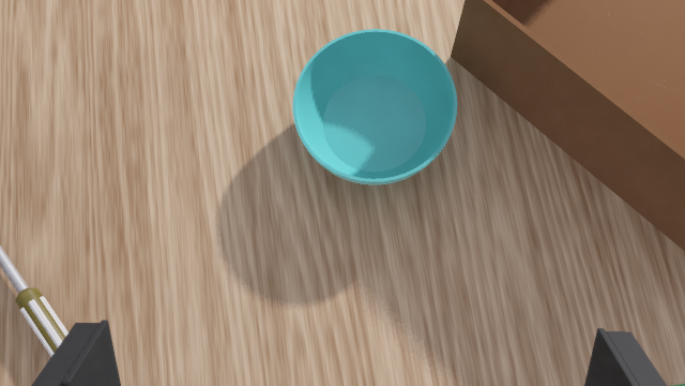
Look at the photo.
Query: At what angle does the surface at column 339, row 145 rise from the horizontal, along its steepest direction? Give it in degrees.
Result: Roughly 0°
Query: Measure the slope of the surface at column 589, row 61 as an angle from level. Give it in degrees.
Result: Roughly 0°
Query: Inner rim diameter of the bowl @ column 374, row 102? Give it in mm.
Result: Roughly 90mm
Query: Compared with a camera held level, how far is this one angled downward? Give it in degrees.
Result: Roughly 75°
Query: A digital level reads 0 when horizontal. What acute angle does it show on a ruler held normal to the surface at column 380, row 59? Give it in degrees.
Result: Roughly 33°
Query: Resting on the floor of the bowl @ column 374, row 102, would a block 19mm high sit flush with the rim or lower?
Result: Yes
